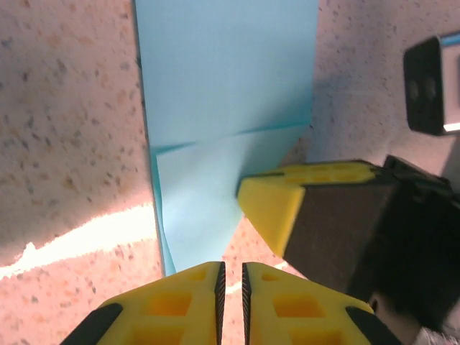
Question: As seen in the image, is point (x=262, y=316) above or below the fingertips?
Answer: Below.

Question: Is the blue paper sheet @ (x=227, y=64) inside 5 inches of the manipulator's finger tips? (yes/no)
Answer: Yes.

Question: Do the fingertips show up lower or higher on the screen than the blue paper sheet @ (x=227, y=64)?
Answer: Lower.

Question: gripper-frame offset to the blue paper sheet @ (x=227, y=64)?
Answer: 0.1 inches to the left, 2.3 inches up, 2.7 inches forward.

